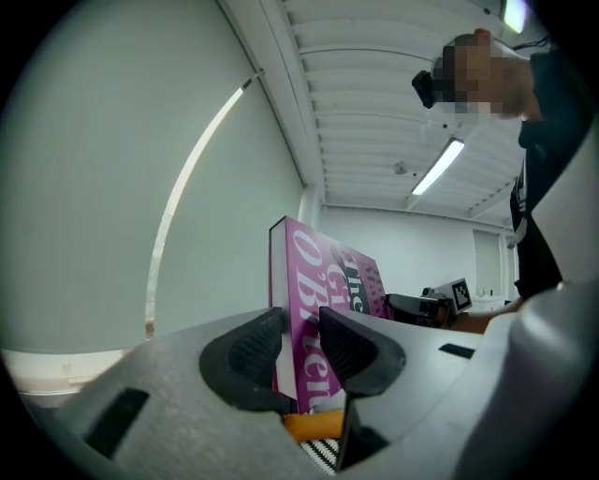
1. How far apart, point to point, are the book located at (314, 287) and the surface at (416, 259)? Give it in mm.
Best guess: 3437 millimetres.
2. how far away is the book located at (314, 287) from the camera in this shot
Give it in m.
It's roughly 0.119 metres from the lens.
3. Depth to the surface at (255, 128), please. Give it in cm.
It's roughly 90.9 centimetres from the lens.
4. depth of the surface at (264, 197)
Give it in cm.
Its depth is about 118.2 centimetres.
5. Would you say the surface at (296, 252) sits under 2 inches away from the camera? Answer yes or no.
no
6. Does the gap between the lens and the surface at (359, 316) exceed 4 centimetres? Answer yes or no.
yes
